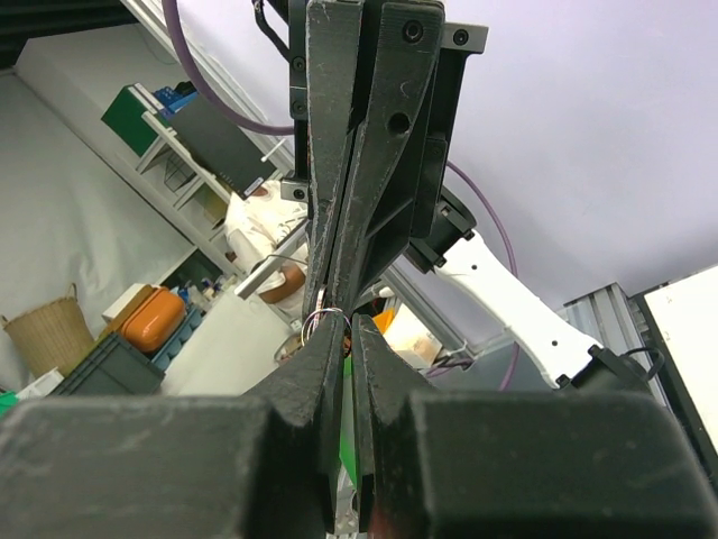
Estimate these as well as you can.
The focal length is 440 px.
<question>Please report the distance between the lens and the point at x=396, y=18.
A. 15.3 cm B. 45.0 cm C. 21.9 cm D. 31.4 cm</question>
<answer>A</answer>
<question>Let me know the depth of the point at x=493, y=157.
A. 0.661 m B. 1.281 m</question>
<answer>A</answer>
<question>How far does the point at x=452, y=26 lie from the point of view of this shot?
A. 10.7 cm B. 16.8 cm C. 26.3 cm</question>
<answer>B</answer>
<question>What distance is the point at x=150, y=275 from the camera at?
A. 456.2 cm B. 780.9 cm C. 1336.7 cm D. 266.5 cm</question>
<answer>D</answer>
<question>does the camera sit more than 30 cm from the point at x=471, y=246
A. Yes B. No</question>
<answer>A</answer>
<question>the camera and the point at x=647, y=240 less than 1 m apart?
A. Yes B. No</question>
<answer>A</answer>
